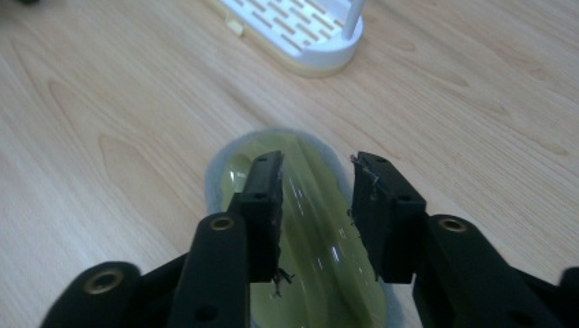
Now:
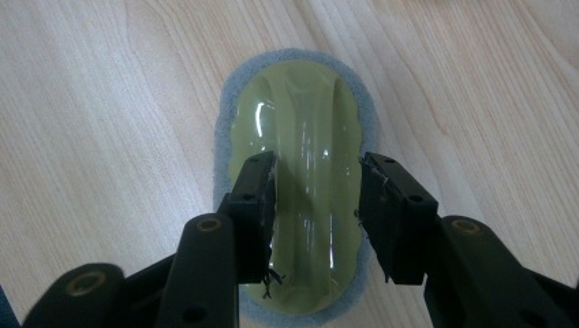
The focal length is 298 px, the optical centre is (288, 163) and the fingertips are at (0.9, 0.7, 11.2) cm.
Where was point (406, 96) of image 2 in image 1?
[355, 141]
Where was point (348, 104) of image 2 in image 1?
[314, 152]
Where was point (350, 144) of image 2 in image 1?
[328, 184]
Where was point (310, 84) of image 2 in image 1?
[278, 142]
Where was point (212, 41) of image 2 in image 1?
[183, 153]
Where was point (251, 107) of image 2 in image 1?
[234, 184]
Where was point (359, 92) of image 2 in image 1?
[318, 146]
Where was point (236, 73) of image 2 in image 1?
[212, 165]
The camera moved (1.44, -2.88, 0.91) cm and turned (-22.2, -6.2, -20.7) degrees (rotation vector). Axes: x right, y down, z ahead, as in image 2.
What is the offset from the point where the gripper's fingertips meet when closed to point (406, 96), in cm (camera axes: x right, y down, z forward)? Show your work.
Match in image 1: (355, 141)
Lens distortion: small
Without the rotation = (355, 141) rotated by (22.2, 6.2, 20.7) degrees = (424, 51)
Disparity in y = 51 - 96 = -45 px
Pixels from centre = 51 - 163 = -112 px
Depth = (focal length · move down - pixels from centre · move ahead) / disparity = (298 · (-2.88) - (-112) · 0.91) / (-45) = (-858.24 - (-101.92)) / (-45) = -756.32 / (-45) = 16.8 cm
Right of the camera = (x - centre x) · depth / focal length = (406 - 288) · 16.8 / 298 = 6.7 cm
Down from the camera = (y - centre y) · depth / focal length = (96 - 163) · 16.8 / 298 = -3.8 cm
Offset = (right, down, depth) - fingertips = (6.7, -3.8, 16.8) - (0.9, 0.7, 11.2) = (5.8, -4.5, 5.6) cm
Between the fingers? no
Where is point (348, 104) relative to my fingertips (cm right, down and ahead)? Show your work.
Match in image 1: (314, 152)
Lens distortion: small
Without the rotation = (314, 152) rotated by (22.2, 6.2, 20.7) degrees = (375, 48)
Disparity in y = 48 - 104 = -56 px
Pixels from centre = 48 - 163 = -115 px
Depth = (focal length · move down - pixels from centre · move ahead) / disparity = (298 · (-2.88) - (-115) · 0.91) / (-56) = (-858.24 - (-104.65)) / (-56) = -753.59 / (-56) = 13.5 cm
Right of the camera = (x - centre x) · depth / focal length = (348 - 288) · 13.5 / 298 = 2.7 cm
Down from the camera = (y - centre y) · depth / focal length = (104 - 163) · 13.5 / 298 = -2.7 cm
Offset = (right, down, depth) - fingertips = (2.7, -2.7, 13.5) - (0.9, 0.7, 11.2) = (1.8, -3.4, 2.3) cm
Between the fingers? no
